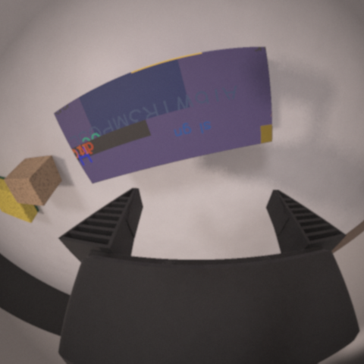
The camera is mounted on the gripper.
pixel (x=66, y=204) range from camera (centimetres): 22.9
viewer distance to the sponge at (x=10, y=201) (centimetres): 18.5
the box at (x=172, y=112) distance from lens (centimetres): 9.7
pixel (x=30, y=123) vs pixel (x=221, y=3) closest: pixel (x=221, y=3)
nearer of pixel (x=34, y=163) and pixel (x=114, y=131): pixel (x=114, y=131)
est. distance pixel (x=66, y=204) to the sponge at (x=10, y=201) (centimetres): 12.3
